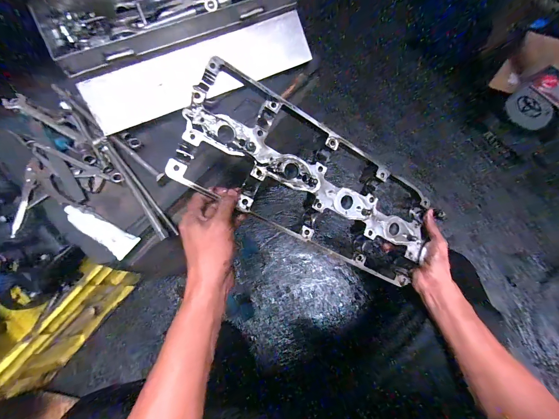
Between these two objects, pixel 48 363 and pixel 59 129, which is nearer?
pixel 59 129

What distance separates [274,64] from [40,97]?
499mm

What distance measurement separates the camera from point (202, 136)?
336 mm

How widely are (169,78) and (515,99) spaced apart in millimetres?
554

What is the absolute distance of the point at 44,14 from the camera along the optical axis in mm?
507

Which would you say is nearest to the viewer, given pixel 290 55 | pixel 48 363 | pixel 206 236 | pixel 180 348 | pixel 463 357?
pixel 180 348

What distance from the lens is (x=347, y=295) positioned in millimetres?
733

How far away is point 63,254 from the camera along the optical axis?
0.52 metres

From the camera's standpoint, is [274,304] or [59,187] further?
[274,304]

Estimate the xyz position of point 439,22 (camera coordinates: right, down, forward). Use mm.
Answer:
(226, -266, 363)

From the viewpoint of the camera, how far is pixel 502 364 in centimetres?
35.1

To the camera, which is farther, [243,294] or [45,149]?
[243,294]

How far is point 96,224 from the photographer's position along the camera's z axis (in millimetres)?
450

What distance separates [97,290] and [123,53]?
58.8 cm

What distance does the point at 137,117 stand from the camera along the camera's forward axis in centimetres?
51.4

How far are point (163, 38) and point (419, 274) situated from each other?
2.077 feet

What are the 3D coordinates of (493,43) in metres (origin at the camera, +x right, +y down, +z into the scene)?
(0.251, -0.195, 0.301)

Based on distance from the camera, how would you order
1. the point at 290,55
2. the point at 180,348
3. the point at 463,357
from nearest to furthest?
the point at 180,348, the point at 463,357, the point at 290,55

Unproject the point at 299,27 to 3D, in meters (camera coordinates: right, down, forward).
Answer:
(0.043, -0.382, 0.537)

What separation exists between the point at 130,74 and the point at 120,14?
0.539 feet

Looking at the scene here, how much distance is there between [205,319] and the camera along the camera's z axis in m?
0.26

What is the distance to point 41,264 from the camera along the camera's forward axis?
0.50 meters

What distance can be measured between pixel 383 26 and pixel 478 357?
0.54m
